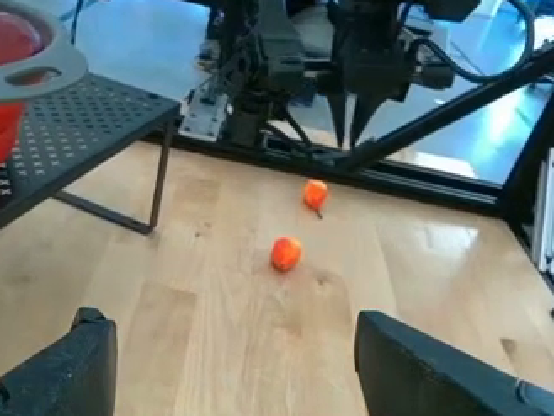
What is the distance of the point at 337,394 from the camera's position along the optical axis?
1.379ft

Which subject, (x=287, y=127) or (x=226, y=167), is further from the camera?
(x=287, y=127)

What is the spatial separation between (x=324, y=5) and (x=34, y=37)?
1254 millimetres

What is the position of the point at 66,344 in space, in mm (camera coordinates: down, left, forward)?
(22, 34, 84)

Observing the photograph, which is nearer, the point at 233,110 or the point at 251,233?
the point at 251,233

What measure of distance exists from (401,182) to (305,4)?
77.5cm

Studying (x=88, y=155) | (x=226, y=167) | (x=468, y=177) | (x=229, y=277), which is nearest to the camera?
(x=88, y=155)

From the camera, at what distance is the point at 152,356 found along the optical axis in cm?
40.0

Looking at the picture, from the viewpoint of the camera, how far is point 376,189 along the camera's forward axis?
0.759m

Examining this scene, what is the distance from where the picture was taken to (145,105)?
18.10 inches

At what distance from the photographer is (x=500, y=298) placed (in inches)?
23.76

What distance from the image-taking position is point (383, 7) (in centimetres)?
53.9

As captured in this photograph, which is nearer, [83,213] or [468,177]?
[83,213]

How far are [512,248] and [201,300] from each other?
0.425m

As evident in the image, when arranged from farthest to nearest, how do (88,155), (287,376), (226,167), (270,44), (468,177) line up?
(468,177), (226,167), (270,44), (287,376), (88,155)

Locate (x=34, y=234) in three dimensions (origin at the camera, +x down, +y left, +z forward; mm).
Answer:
(25, 230, 488)

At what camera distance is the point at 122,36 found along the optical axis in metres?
3.511

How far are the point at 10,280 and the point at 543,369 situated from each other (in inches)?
18.49

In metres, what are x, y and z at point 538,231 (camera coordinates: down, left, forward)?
(0.030, -0.310, 0.717)

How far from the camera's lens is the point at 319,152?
30.90 inches

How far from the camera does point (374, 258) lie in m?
0.607

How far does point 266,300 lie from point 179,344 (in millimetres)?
104
